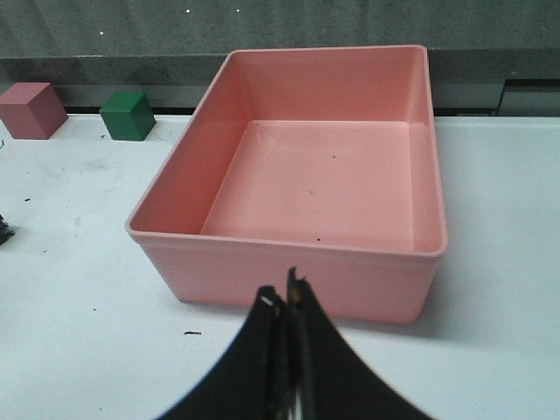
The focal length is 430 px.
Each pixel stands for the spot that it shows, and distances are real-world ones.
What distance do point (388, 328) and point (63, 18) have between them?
715mm

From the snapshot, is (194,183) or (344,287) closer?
(344,287)

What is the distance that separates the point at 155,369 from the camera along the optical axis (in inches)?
14.14

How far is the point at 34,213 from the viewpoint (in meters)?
0.523

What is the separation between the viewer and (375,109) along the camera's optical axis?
0.564m

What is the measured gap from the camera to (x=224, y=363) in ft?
0.255

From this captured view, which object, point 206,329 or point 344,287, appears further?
point 206,329

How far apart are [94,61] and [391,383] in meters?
0.556

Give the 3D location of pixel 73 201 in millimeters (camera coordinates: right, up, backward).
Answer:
(-250, -2, -531)

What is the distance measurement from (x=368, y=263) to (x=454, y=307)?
0.386 ft

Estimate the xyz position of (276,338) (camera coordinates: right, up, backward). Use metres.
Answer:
(0.000, -0.028, -0.089)

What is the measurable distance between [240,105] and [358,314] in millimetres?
327

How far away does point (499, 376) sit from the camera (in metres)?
0.324

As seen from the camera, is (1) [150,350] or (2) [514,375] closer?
(2) [514,375]

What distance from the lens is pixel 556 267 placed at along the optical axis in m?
0.388

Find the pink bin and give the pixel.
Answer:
(297, 255)

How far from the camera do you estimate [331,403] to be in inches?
2.54

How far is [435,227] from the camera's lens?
0.315 meters
